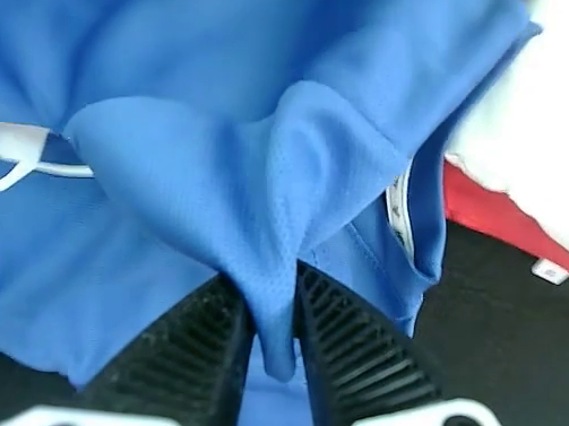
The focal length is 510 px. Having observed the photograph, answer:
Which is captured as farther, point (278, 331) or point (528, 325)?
point (528, 325)

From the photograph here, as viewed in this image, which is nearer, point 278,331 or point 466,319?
point 278,331

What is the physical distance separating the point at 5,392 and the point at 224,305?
20.5 cm

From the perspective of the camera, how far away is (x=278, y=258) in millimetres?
119

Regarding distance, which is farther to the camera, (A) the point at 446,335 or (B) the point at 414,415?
(A) the point at 446,335

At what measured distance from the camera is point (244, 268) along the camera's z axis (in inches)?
4.66

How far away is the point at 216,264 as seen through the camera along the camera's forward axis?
0.120 metres

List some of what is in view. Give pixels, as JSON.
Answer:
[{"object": "blue shirt", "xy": [224, 148]}]

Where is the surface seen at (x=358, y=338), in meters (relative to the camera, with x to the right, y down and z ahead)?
(0.014, 0.024, 0.100)

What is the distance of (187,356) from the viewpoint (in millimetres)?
96

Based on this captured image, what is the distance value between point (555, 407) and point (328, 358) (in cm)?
22.5

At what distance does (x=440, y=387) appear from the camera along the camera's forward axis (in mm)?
88

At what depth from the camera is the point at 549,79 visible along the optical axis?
180mm

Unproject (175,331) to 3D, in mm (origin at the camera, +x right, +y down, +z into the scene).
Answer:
(-21, 23, 101)

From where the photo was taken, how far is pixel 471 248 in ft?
0.779

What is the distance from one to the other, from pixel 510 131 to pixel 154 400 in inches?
6.04

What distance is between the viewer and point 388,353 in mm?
96

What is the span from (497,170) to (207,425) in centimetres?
14.7
